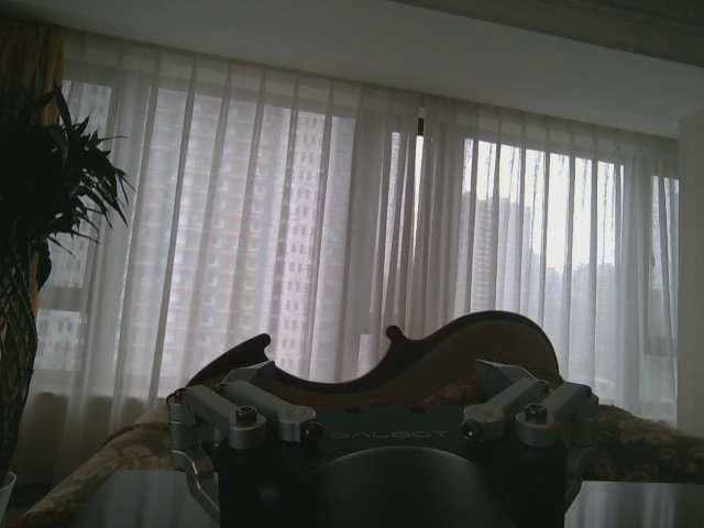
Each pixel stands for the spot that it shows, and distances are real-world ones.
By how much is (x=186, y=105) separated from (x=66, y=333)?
1.37 meters

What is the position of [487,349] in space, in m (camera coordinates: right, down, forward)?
(0.593, 0.363, 1.920)

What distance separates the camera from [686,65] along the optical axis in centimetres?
190.2

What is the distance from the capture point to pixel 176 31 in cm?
209.8

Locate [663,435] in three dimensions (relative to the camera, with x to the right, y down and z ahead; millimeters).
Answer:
(981, 532, 1358)

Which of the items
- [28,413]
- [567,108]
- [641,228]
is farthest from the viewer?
[641,228]

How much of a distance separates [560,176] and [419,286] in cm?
122.1

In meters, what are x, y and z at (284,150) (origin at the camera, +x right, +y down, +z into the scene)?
(-0.399, -0.671, 2.473)

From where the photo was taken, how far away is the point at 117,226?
7.464 ft

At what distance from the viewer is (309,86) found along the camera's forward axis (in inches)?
99.53

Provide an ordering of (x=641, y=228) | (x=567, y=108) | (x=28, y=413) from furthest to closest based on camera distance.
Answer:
(x=641, y=228) → (x=567, y=108) → (x=28, y=413)

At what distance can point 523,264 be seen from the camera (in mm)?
2720

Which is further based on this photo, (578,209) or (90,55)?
(578,209)

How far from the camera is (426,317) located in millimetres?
2563

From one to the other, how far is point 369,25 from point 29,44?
1.69 metres

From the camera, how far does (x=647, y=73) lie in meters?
2.00

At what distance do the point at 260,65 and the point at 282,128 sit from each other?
1.264 feet

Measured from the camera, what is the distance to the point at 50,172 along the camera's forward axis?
1.49 m

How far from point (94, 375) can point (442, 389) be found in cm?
175.5

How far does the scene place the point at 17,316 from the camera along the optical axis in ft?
5.07

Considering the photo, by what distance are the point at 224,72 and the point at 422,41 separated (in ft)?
3.80

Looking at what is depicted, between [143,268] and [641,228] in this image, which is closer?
[143,268]
